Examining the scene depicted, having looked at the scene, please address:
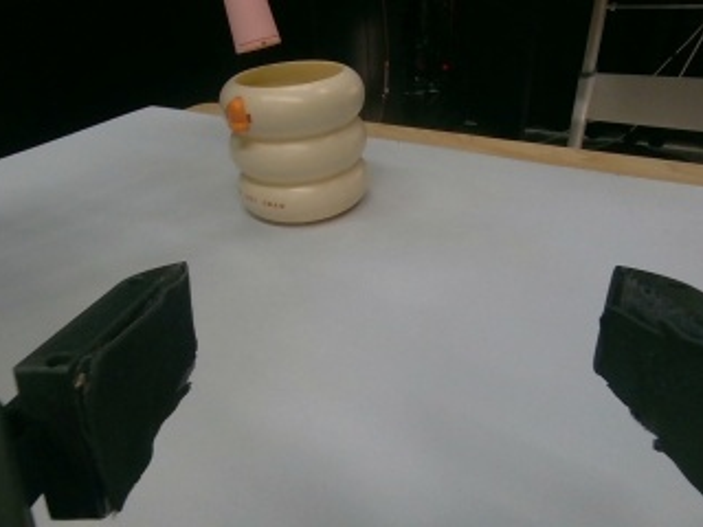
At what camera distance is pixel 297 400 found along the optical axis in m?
0.218

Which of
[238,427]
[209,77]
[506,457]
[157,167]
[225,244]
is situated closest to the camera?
[506,457]

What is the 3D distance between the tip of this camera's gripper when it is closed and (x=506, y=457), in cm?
11.5

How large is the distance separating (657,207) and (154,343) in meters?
0.363

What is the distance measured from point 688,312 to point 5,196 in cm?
53.7

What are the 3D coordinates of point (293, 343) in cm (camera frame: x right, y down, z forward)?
(-3.0, 4.2, 24.9)

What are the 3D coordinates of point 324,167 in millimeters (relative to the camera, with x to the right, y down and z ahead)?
(-19, -66, 329)

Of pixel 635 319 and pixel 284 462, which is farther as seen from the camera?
pixel 284 462

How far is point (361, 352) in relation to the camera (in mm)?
241

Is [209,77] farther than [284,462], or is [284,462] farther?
[209,77]

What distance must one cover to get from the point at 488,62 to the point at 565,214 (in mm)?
1647

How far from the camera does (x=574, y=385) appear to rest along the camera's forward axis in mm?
214

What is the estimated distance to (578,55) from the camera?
1.700 metres

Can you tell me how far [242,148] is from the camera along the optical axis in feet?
1.073

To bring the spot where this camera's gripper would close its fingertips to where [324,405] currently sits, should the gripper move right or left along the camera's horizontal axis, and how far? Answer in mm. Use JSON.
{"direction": "left", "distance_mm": 20}

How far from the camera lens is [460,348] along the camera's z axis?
0.782 feet

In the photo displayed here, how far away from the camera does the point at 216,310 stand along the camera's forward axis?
277mm

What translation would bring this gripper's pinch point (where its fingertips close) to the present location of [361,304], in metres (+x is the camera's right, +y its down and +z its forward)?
(-0.002, 0.017, 0.160)

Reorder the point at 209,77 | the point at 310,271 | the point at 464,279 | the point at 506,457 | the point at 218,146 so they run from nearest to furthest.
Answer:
the point at 506,457, the point at 464,279, the point at 310,271, the point at 218,146, the point at 209,77

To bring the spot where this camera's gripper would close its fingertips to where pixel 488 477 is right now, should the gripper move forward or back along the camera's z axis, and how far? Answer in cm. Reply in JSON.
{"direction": "forward", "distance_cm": 6.8}

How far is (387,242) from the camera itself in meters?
0.325

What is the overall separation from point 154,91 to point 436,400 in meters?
1.015

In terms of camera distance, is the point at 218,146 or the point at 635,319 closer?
the point at 635,319

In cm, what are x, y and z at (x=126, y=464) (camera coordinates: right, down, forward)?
(-3.3, 2.9, 6.8)

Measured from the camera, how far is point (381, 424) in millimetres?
204

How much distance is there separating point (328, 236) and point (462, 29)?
1845 mm

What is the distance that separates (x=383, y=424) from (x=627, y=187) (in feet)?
0.934
